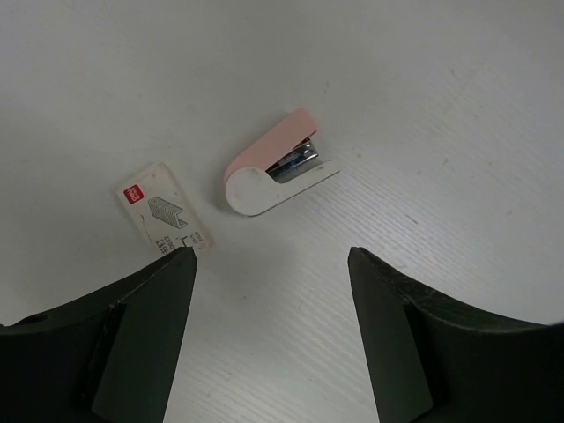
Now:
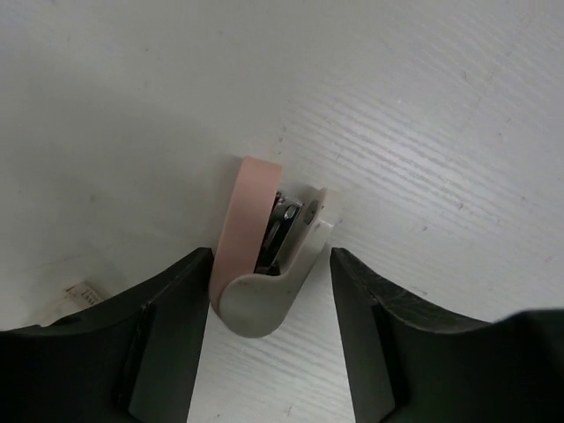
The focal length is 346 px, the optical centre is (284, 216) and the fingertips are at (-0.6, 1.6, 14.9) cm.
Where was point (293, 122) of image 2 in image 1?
[335, 81]
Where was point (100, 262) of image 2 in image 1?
[182, 154]
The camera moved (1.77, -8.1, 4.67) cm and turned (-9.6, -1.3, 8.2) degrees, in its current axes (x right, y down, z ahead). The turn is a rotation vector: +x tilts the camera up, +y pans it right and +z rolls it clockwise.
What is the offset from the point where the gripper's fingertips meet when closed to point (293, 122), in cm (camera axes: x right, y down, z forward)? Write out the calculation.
Match in image 1: (335, 81)
Lens distortion: small
With the camera's turn undone = (335, 81) rotated by (9.6, 1.3, -8.2) degrees = (322, 1)
Shift in y = 1 − 122 = -121 px
Pixels from centre = 1 − 216 = -215 px
Depth = (focal length × move down − pixels from centre × move ahead) ÷ shift = (346 × (-8.1) − (-215) × 4.67) ÷ (-121) = (-2802.6 − (-1004.05)) ÷ (-121) = -1798.55 ÷ (-121) = 14.9 cm
Right of the camera = (x − centre x) × depth ÷ focal length = (293 − 284) × 14.9 ÷ 346 = 0.4 cm
Down from the camera = (y − centre y) × depth ÷ focal length = (122 − 216) × 14.9 ÷ 346 = -4.0 cm
Offset = (right, down, depth) − fingertips = (0.4, -4.0, 14.9) − (-0.6, 1.6, 14.9) = (1.0, -5.6, 0.0) cm
Between the fingers? no
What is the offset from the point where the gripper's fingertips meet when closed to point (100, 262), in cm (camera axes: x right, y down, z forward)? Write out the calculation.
Match in image 1: (182, 154)
Lens distortion: small
With the camera's turn undone = (182, 154) rotated by (9.6, 1.3, -8.2) degrees = (174, 108)
Shift in y = 108 − 262 = -154 px
Pixels from centre = 108 − 216 = -108 px
Depth = (focal length × move down − pixels from centre × move ahead) ÷ shift = (346 × (-8.1) − (-108) × 4.67) ÷ (-154) = (-2802.6 − (-504.36)) ÷ (-154) = -2298.24 ÷ (-154) = 14.9 cm
Right of the camera = (x − centre x) × depth ÷ focal length = (100 − 284) × 14.9 ÷ 346 = -7.9 cm
Down from the camera = (y − centre y) × depth ÷ focal length = (262 − 216) × 14.9 ÷ 346 = 2.0 cm
Offset = (right, down, depth) − fingertips = (-7.9, 2.0, 14.9) − (-0.6, 1.6, 14.9) = (-7.3, 0.4, 0.0) cm
Between the fingers? no
